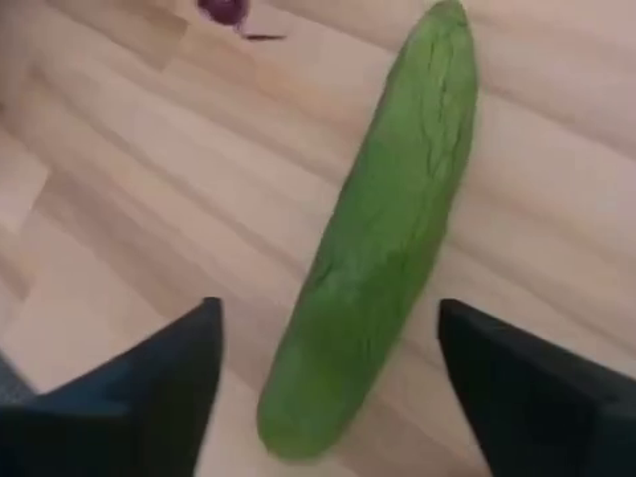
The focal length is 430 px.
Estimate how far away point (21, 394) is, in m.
0.21
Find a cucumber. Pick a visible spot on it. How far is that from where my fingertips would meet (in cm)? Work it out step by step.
Where the fingertips would meet: at (337, 315), depth ≈ 10.9 cm
Cucumber: at (371, 269), depth ≈ 12.2 cm
Ahead = object depth − fingertip depth = 12.2 − 10.9 = 1.3 cm
Right of the fingertips ≈ 1.1 cm
Down from the fingertips ≈ -1.1 cm
Total distance = √(ahead² + right² + down²) = √(1.3² + 1.1² + (-1.1)²) = 2.0 cm
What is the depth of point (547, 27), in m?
0.16
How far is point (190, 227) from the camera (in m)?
0.19
